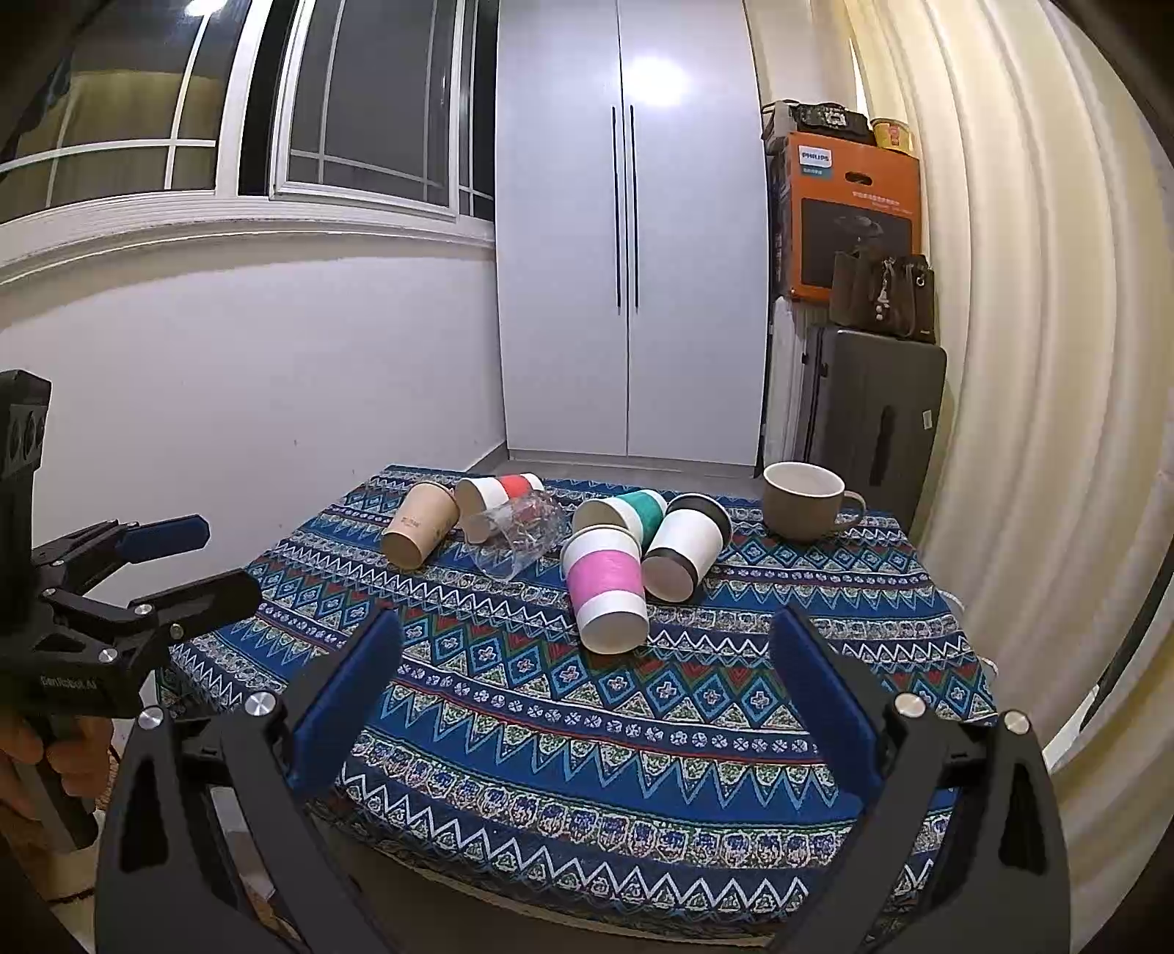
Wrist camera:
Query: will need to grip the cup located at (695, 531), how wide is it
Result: 61 mm
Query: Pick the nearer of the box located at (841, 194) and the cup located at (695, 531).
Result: the cup
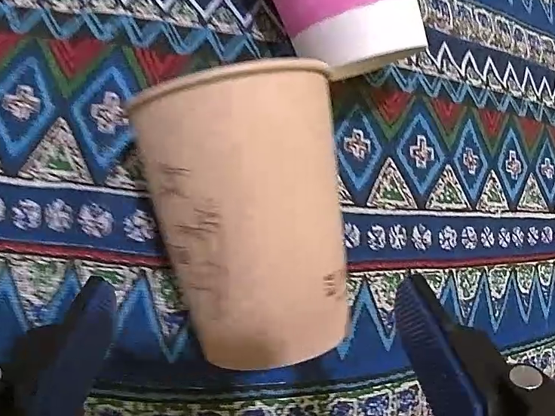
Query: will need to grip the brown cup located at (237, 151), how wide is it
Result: 55 mm
